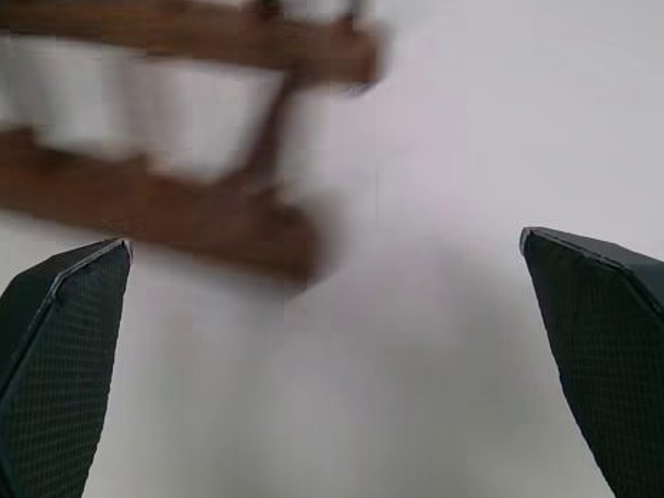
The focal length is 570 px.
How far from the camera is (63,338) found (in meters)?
0.070

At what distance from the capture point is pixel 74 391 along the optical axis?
75mm

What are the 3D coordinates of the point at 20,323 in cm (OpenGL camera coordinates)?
(-3.7, -0.9, -6.4)

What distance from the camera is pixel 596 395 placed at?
0.085 m

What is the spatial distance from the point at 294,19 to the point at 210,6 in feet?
0.111

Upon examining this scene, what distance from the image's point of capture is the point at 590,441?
87 millimetres

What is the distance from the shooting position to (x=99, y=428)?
85 mm

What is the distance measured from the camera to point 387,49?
0.240 m

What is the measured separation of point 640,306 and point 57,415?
0.075 meters

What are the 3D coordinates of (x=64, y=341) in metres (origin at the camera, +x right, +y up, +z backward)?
(-0.035, -0.012, -0.070)

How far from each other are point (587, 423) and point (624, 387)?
1.2 centimetres

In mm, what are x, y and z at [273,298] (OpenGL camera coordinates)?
(-17, -15, -167)

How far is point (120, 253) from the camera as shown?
0.316 ft

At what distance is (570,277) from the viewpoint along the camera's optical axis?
92 mm

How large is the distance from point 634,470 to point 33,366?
0.248ft

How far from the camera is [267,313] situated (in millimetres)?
165
